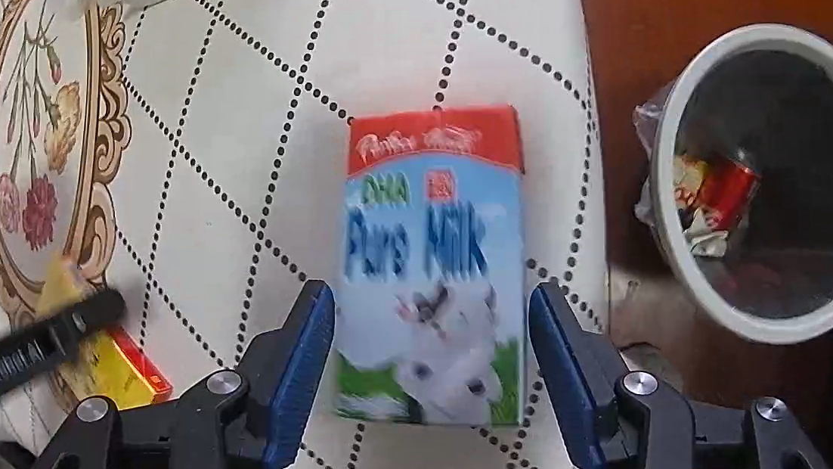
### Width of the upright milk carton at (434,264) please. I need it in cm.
4.5 centimeters

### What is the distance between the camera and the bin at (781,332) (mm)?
259 millimeters

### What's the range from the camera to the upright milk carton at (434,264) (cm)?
11.0 centimeters

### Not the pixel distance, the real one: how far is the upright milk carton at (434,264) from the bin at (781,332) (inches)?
12.4 inches

